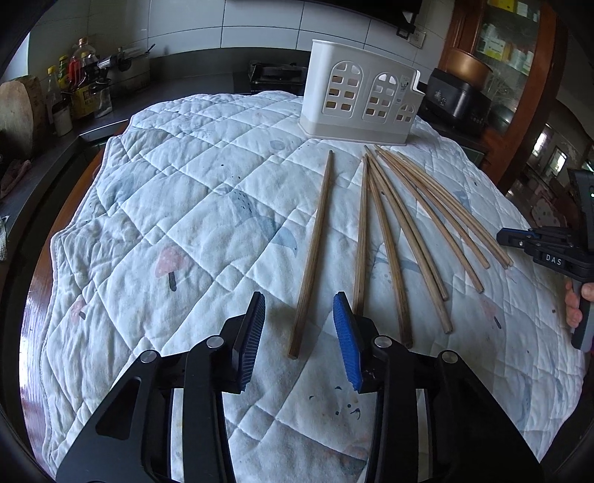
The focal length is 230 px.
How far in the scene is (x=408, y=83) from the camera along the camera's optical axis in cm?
25.3

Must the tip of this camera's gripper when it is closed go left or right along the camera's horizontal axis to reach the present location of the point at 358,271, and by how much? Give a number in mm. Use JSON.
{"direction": "right", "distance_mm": 42}

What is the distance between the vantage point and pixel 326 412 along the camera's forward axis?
0.321 ft

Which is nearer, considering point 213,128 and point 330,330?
point 330,330

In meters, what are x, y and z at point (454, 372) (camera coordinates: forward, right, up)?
(0.054, 0.052, -0.044)

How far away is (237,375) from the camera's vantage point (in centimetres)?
6.5

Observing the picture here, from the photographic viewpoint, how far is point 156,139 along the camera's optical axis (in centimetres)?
25.5

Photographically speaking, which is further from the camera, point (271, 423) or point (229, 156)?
point (229, 156)

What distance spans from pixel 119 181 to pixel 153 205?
0.261 feet

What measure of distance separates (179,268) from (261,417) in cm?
11.0

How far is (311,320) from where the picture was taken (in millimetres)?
135

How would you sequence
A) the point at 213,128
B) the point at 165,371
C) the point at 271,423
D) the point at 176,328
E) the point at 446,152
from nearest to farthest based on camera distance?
the point at 165,371 < the point at 271,423 < the point at 176,328 < the point at 213,128 < the point at 446,152

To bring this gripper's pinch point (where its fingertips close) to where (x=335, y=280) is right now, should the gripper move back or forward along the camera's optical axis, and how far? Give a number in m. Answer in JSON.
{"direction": "forward", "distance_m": 0.026}

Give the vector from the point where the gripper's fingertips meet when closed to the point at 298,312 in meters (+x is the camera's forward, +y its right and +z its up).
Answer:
(0.003, -0.001, -0.009)

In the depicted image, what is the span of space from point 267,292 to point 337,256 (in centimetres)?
6.0

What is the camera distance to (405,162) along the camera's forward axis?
0.999 ft

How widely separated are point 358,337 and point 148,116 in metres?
0.483

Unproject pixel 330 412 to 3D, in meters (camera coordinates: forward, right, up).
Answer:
(0.098, 0.017, -0.094)

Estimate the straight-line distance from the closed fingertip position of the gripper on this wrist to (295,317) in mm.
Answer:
13

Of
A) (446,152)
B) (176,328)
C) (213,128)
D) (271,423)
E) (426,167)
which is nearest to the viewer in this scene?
(271,423)

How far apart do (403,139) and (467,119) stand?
73.4 centimetres

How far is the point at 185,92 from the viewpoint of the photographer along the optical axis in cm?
50.8

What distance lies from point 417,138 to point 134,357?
54.4 centimetres

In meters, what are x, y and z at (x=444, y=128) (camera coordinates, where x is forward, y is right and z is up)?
(0.680, 0.564, 0.433)

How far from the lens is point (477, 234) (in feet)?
0.729

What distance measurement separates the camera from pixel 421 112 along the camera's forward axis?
2.448 feet
